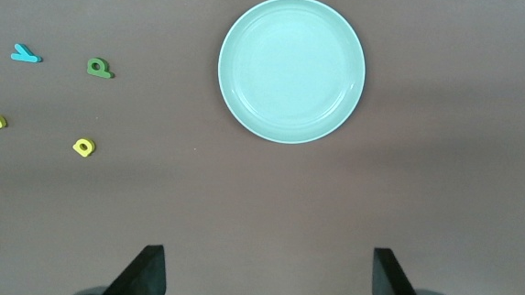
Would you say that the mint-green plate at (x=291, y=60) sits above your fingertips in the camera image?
yes
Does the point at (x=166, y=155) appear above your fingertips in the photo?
yes
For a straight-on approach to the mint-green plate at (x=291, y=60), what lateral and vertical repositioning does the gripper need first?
0.01 m to the right and 0.11 m up
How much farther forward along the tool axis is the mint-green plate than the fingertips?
0.35 m
